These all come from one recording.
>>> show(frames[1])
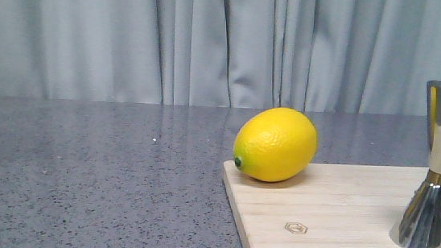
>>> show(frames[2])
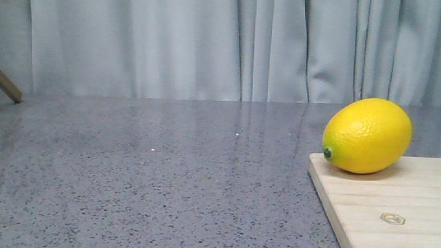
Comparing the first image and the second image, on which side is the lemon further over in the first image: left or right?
left
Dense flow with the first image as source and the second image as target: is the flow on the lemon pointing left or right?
right
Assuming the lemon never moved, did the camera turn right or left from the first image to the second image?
left
